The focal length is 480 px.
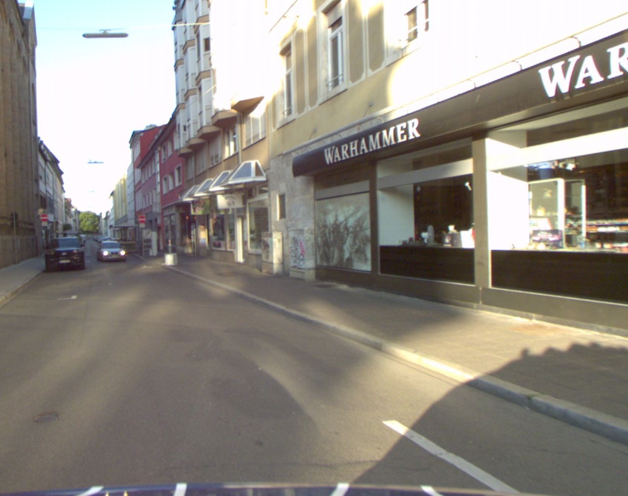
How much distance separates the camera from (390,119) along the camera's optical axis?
971cm

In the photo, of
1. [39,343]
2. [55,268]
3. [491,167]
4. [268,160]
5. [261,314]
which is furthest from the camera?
[55,268]

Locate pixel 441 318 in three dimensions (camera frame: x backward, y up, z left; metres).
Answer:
(-9.48, -1.26, -2.10)

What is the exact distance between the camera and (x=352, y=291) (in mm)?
12993

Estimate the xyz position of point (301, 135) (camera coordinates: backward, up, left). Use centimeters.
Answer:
(-1526, 347, 55)

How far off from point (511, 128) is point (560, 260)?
2.09m

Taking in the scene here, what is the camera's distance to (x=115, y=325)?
8674mm

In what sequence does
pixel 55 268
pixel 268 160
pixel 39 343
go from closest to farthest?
pixel 39 343
pixel 268 160
pixel 55 268

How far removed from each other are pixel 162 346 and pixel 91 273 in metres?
16.0

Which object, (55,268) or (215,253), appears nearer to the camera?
(55,268)

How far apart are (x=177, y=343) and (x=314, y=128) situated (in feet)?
29.2

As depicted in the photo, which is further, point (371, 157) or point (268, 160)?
point (268, 160)

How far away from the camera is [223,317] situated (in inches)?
393

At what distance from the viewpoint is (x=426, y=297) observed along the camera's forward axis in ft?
34.4

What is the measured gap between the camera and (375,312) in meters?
10.3

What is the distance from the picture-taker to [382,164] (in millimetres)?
11585

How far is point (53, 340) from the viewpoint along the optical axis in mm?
7355

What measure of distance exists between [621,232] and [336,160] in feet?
22.0

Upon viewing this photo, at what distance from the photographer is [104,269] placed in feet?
75.7

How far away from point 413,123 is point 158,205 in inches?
1373

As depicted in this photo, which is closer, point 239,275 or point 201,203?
point 239,275

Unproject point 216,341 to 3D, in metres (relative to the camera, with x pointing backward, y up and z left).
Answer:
(-7.63, -1.52, 1.62)

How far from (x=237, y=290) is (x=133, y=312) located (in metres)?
4.28
